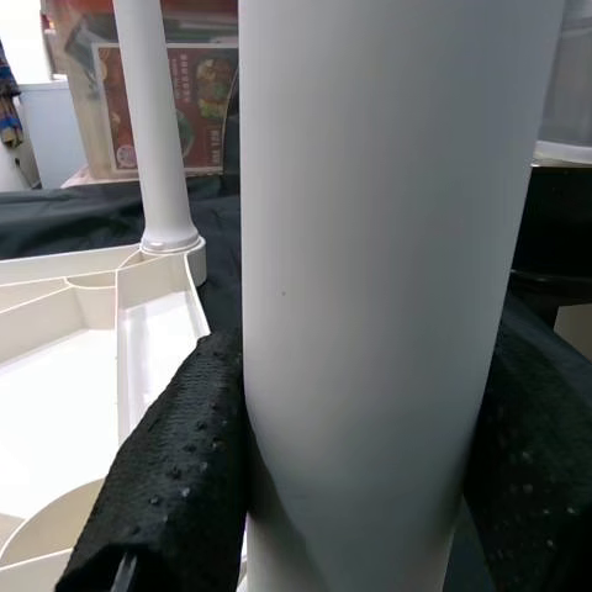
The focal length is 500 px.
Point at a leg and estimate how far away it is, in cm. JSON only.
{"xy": [380, 248], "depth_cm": 5.8}
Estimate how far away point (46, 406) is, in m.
0.286
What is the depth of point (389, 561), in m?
0.073
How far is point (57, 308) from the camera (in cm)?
35.0
